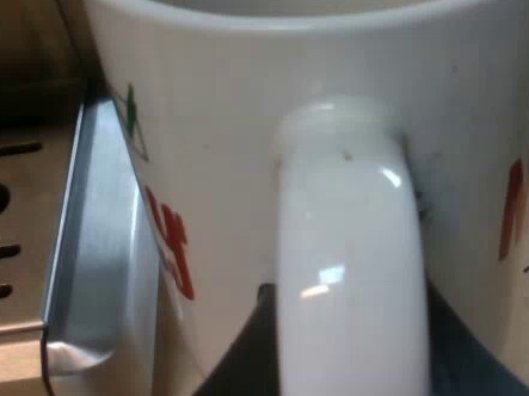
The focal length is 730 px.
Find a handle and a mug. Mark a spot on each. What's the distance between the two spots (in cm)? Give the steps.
Handle: pixel (350, 261), depth: about 8.6 cm
Mug: pixel (326, 23), depth: about 10.1 cm
Offset in the image plane: about 3.1 cm
Depth offset = 10.1 - 8.6 = 1.5 cm
Straight-line distance = sqrt(offset in the image plane^2 + depth offset^2) = sqrt(3.1^2 + 1.5^2) = 3.4 cm
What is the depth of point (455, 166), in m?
0.126
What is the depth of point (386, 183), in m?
0.095
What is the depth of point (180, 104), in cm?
11.2
